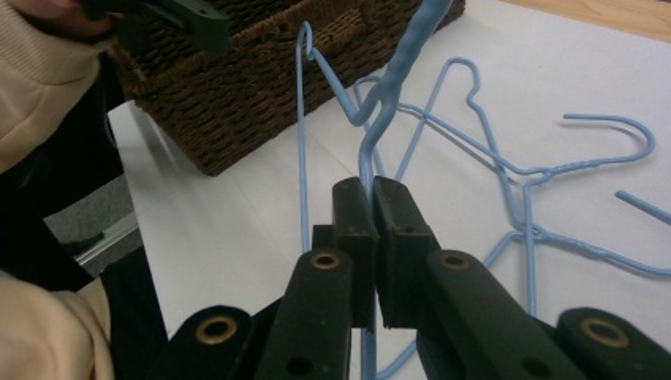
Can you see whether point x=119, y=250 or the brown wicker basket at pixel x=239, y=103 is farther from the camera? point x=119, y=250
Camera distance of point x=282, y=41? 0.323 meters
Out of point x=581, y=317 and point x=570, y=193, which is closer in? point x=581, y=317
